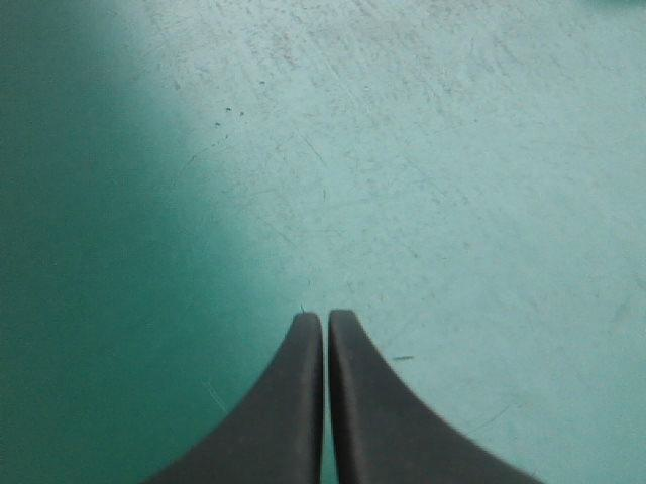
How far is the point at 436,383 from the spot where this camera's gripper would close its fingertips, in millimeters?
117

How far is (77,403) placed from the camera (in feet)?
0.77

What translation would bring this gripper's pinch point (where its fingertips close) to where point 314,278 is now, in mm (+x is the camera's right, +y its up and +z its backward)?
(-4, 0, -131)

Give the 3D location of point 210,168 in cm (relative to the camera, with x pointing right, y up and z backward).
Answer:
(-6.5, 2.9, -29.8)

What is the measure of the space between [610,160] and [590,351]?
4.14 inches

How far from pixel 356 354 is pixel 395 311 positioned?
0.15m

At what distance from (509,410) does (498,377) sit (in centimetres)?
1.4

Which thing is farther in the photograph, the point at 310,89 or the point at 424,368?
the point at 310,89

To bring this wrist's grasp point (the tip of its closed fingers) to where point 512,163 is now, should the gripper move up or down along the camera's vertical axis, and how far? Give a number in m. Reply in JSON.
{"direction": "up", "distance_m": 0.060}

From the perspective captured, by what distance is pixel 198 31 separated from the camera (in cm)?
36.6

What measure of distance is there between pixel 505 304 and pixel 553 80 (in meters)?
0.15

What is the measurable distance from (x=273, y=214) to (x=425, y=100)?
0.383 feet

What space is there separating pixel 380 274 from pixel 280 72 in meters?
0.16

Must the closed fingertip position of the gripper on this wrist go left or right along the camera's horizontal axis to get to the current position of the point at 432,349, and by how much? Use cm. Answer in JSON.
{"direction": "right", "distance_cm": 4.9}

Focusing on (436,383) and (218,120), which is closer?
(436,383)

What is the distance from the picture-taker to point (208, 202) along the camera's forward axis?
0.934ft

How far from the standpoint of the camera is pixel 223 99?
1.070 ft

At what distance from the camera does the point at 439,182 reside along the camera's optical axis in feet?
0.89

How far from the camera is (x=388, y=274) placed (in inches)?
9.71

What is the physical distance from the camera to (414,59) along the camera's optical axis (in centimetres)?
32.2

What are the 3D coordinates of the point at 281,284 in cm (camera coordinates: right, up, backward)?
(-1.9, -3.4, -25.2)

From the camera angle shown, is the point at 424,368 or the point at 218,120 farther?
the point at 218,120

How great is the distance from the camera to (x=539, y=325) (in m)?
0.23

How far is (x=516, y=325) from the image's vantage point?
0.740ft

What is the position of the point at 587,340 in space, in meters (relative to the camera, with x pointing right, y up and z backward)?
(0.117, -0.053, -0.219)
